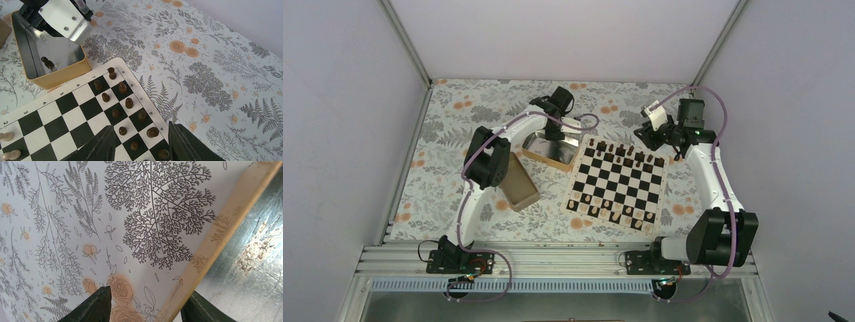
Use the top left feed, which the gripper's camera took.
- Would you say the golden tin at pixel (60,75) is left or right of the gripper?
= left
- Moving forward 0.43 meters along where it's aimed, does the hand stay short of the golden tin at pixel (60,75)? Reply YES or NO.
= NO
